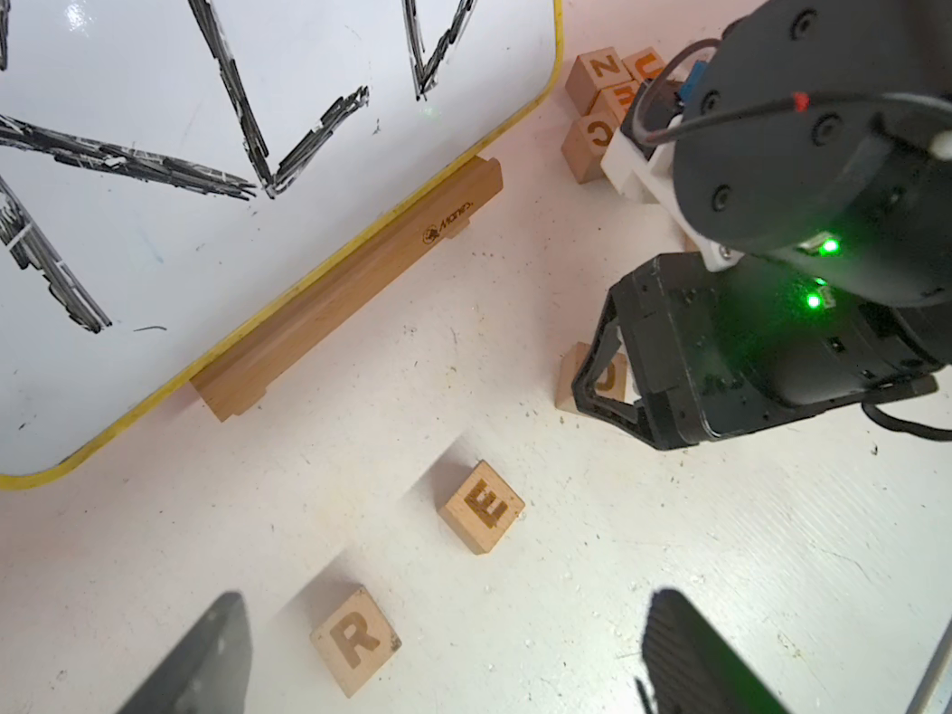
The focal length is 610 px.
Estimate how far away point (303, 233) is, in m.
0.286
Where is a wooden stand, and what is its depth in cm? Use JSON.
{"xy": [349, 286], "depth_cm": 30.2}
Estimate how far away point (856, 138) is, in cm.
12.7
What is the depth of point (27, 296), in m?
0.214
